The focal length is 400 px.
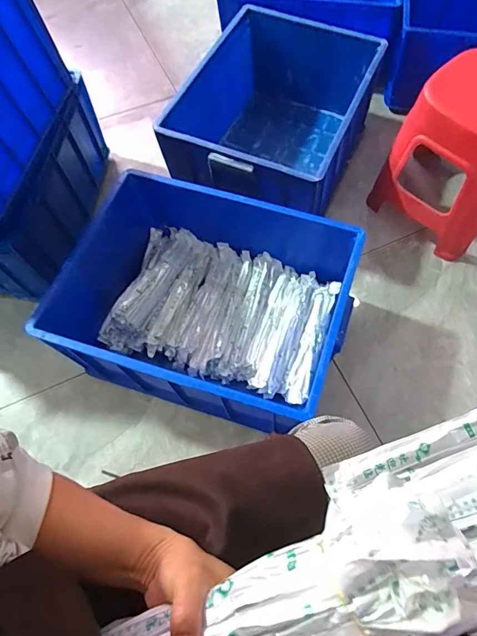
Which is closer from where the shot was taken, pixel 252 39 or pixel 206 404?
pixel 206 404

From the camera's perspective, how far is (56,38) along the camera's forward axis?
1551mm

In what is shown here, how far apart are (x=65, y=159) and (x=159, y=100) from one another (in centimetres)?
48.7

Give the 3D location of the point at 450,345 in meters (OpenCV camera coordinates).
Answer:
(0.498, 0.065, 0.891)

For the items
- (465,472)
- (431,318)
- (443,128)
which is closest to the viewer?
(465,472)

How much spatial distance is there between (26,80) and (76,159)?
0.200 meters

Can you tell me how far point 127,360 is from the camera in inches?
28.05

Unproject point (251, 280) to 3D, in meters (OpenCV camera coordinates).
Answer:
(0.035, -0.087, 0.968)

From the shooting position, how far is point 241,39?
1.175 metres

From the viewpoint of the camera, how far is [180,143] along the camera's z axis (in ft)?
3.114

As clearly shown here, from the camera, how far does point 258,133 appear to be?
124.2 centimetres

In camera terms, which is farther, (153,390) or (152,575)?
(153,390)

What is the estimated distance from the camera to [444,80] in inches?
33.49

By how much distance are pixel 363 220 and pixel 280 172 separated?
0.304 metres

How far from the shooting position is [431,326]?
36.44 inches

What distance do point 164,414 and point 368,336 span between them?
1.635 feet

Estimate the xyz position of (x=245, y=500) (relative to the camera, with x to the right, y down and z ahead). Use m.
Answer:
(0.008, 0.183, 0.388)

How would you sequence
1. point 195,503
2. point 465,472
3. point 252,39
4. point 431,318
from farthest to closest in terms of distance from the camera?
point 252,39 → point 431,318 → point 195,503 → point 465,472

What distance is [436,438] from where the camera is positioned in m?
0.373

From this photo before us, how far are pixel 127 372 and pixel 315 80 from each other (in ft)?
3.344

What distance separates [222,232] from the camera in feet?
3.215

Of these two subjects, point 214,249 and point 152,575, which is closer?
point 152,575

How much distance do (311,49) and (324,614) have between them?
1373 millimetres
